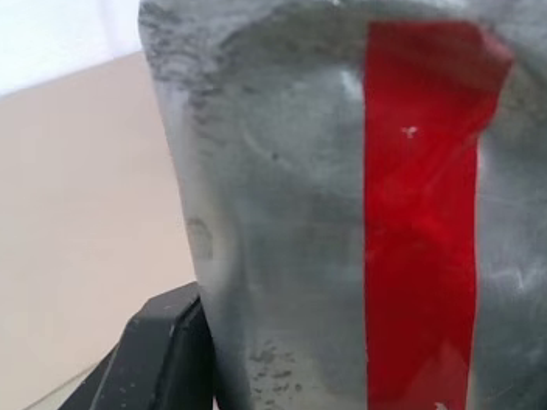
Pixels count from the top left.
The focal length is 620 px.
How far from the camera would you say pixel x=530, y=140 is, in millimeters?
58
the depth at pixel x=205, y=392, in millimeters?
85
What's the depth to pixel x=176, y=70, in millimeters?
64
